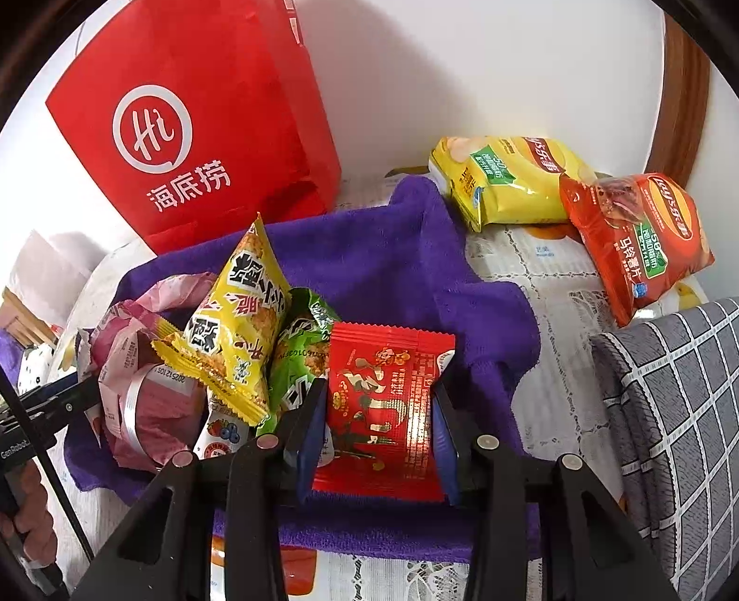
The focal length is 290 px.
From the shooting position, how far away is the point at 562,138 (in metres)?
0.265

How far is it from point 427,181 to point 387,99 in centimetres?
13.4

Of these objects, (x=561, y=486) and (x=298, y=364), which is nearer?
(x=561, y=486)

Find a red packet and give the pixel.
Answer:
[381,411]

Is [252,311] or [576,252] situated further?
[576,252]

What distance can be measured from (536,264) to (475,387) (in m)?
0.132

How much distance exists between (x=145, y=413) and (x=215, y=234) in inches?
7.31

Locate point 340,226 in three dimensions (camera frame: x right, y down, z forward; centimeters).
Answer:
(-2.2, -5.6, 21.3)

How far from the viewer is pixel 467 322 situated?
141 mm

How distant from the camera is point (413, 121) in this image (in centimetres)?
27.5

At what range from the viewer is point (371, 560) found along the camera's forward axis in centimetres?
10.3

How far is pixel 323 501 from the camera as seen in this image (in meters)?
0.116

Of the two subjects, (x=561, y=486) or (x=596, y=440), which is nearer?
(x=561, y=486)

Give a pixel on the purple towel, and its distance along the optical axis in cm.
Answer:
(396, 274), 20.2 cm

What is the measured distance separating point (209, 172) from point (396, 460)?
0.238m

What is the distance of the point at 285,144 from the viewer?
18.7cm

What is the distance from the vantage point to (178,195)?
0.208 meters

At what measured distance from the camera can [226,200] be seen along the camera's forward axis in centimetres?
22.0

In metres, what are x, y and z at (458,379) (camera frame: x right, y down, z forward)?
(0.044, 0.039, 0.136)
